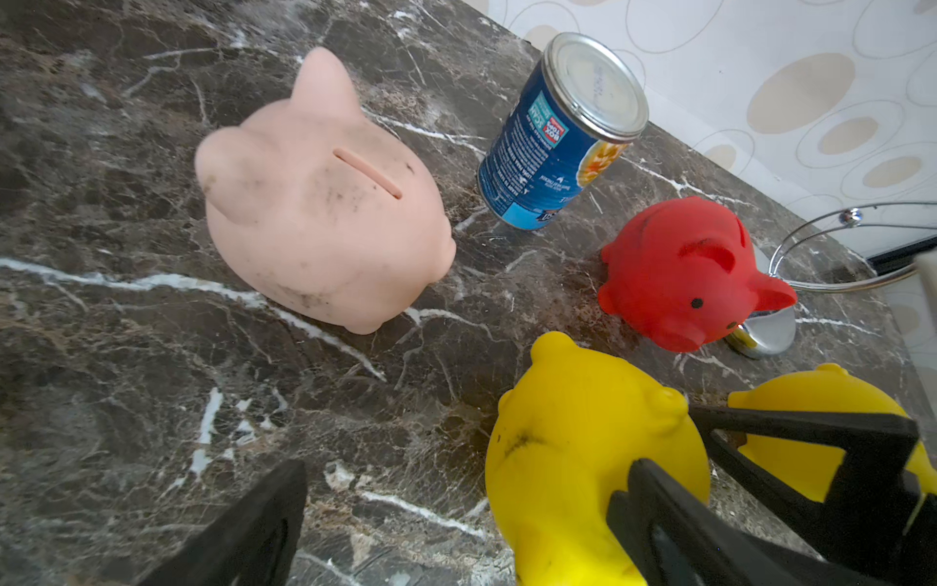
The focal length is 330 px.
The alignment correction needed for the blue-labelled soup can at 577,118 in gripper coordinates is 7.0cm right and 8.6cm up.
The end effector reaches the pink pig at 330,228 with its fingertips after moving 5.4cm left, 4.9cm up and 6.7cm forward.
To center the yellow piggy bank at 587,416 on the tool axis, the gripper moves 5.4cm right and 2.3cm down.
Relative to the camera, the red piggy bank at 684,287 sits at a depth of 23.2cm.
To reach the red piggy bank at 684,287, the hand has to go right.
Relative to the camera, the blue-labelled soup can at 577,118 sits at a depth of 20.3cm.
